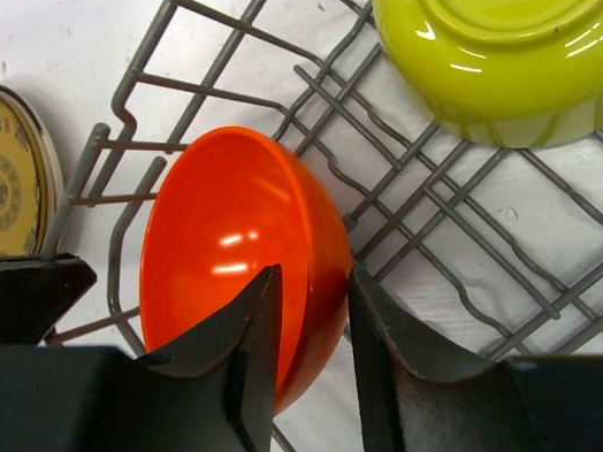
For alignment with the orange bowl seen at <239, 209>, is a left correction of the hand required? Yes
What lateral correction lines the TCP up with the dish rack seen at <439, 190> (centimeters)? 5.4 cm to the right
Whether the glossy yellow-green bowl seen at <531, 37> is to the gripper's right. Yes
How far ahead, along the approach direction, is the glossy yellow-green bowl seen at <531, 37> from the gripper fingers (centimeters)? Around 3.3 cm
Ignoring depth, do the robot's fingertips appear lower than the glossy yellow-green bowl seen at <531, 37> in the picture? Yes
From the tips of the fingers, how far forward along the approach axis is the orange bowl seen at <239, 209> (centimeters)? Around 4.9 cm
